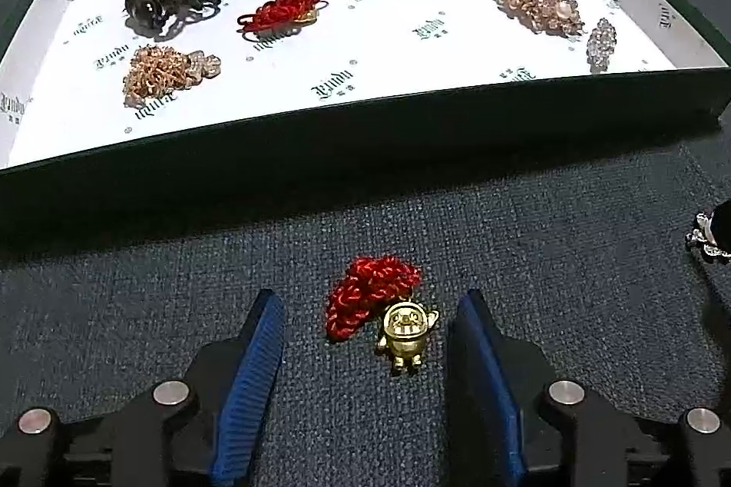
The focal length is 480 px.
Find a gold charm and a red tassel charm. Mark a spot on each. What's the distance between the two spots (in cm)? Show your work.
Gold charm: at (407, 322), depth ~ 12.2 cm
Red tassel charm: at (372, 284), depth ~ 12.3 cm
Difference in the image plane ~ 1.4 cm
Depth difference = 12.3 - 12.2 = 0.1 cm
Distance = sqrt(difference in the image plane**2 + depth difference**2) = sqrt(1.4**2 + 0.1**2) = 1.4 cm
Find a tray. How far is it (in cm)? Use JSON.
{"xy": [411, 69], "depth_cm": 19.1}
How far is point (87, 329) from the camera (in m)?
0.118
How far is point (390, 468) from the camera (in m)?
0.103
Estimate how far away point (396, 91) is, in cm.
18.2
